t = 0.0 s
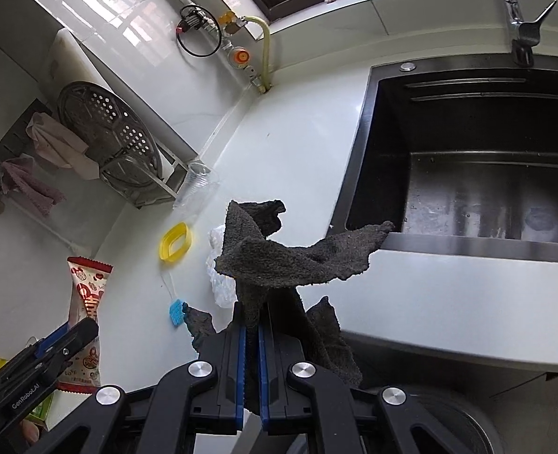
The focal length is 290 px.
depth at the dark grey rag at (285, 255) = 10.6 centimetres
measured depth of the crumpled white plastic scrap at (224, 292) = 34.8 centimetres
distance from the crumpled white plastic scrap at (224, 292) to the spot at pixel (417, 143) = 51.1 centimetres
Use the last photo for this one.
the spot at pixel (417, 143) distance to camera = 57.0 centimetres
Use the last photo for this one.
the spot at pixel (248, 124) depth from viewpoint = 65.8 centimetres
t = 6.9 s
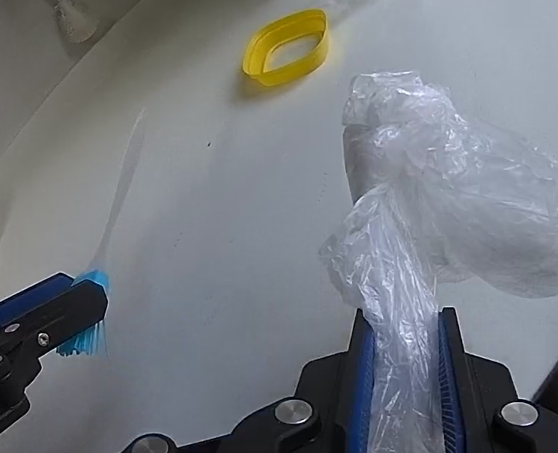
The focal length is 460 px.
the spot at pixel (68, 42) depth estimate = 51.1 centimetres
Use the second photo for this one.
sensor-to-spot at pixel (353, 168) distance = 13.4 centimetres
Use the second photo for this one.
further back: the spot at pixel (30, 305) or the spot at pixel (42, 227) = The spot at pixel (42, 227)
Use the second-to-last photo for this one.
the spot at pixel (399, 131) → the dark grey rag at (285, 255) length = 55.0 centimetres
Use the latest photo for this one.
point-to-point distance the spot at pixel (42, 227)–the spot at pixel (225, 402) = 30.7 centimetres
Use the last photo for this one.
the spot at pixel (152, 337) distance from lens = 27.9 centimetres
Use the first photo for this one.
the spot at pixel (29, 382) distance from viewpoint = 10.9 centimetres
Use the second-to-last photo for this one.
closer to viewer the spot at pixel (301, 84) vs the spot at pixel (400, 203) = The spot at pixel (400, 203)
